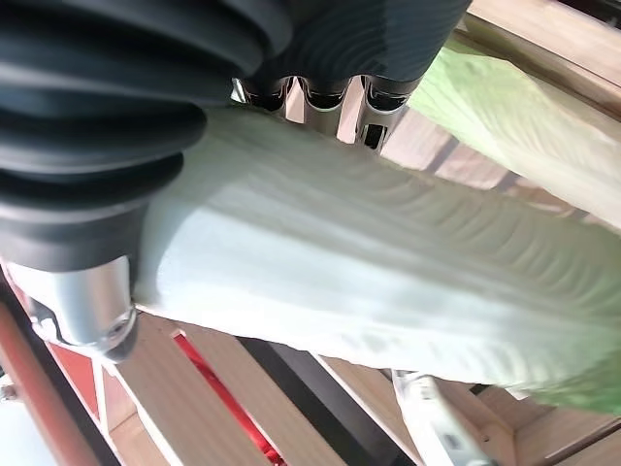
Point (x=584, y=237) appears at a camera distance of 4in.
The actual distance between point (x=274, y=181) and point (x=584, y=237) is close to 4in.
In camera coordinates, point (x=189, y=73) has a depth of 2in.
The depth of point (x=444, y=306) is 4in.
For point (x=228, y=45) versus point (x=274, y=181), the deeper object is point (x=274, y=181).
